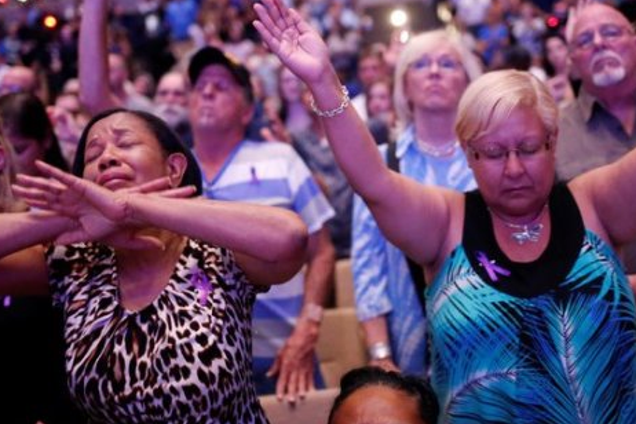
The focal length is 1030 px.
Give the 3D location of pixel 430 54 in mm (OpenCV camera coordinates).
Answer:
(294, -413, 2697)

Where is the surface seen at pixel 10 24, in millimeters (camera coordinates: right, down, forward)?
(-5238, -3201, 17777)

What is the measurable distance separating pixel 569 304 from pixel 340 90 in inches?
21.5

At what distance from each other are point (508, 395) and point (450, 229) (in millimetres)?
322

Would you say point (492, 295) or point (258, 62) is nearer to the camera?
point (492, 295)

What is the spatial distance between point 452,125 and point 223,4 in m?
13.7

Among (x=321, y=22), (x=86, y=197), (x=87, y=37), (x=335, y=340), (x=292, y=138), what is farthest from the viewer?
(x=321, y=22)

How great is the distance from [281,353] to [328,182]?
1.39 meters

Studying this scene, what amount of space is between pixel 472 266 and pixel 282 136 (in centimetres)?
257

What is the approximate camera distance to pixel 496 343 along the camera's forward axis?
1.78 meters

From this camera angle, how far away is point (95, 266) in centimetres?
187

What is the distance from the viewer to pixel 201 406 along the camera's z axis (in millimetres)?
1647

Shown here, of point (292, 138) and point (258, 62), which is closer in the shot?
point (292, 138)

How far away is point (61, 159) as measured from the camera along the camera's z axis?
2982 millimetres

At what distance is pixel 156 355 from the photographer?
166 centimetres

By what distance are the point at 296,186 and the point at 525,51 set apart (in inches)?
93.2

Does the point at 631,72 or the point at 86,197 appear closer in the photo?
the point at 86,197

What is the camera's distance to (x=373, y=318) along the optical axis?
2.56 m

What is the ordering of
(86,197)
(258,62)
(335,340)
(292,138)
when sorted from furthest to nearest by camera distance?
1. (258,62)
2. (292,138)
3. (335,340)
4. (86,197)

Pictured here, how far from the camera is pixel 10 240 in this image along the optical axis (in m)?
1.77

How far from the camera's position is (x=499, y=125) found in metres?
1.84

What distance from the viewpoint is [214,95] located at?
2.88 metres

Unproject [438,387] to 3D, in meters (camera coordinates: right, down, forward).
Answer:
(0.22, 0.33, 1.91)
